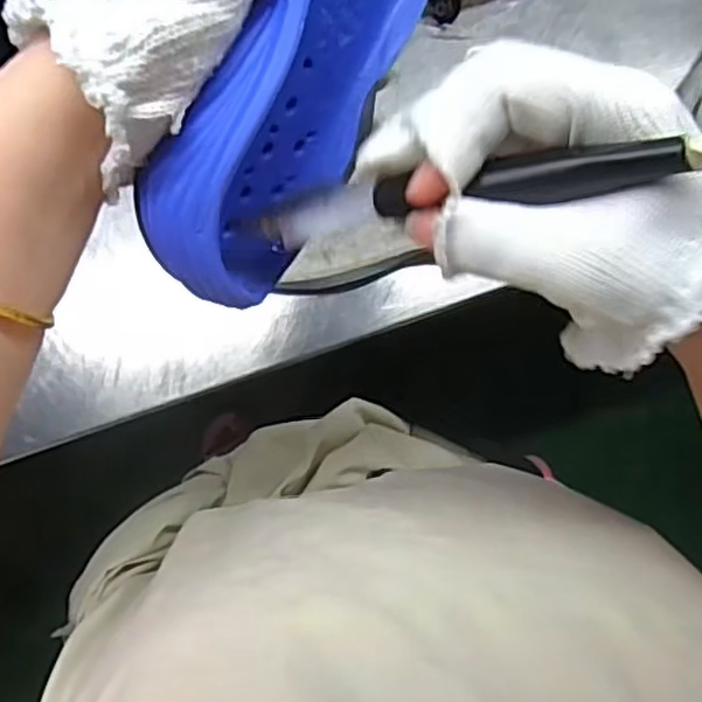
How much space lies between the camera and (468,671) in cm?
20.1

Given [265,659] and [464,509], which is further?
[464,509]

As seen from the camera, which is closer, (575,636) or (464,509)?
(575,636)

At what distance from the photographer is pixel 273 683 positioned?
0.626ft

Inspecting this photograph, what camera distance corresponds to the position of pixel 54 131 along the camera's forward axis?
24.7 centimetres

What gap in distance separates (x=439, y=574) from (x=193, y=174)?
15.8cm

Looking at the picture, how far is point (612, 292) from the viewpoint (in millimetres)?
224

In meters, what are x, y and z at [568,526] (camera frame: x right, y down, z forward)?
(0.086, 0.071, 0.287)

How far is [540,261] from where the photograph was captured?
0.231m

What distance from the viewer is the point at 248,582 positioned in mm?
238

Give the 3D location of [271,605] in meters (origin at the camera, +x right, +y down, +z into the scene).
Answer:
(-0.025, 0.080, 0.224)

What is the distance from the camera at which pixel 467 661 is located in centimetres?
20.4

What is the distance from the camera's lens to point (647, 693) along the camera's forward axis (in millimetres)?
195

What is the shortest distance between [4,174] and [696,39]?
0.581m

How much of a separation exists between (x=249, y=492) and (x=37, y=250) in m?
0.218

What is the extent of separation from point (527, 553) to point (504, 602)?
0.033 meters

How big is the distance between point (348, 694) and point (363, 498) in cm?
11.0

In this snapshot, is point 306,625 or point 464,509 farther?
point 464,509

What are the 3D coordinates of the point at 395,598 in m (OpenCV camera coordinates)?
(0.014, 0.080, 0.228)

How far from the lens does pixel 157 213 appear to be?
0.272 m

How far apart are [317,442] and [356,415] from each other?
0.041 metres

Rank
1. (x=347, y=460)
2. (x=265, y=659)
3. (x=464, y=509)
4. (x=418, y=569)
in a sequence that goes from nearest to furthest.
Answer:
(x=265, y=659) < (x=418, y=569) < (x=464, y=509) < (x=347, y=460)

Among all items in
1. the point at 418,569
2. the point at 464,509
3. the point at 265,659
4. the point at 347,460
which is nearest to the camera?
the point at 265,659
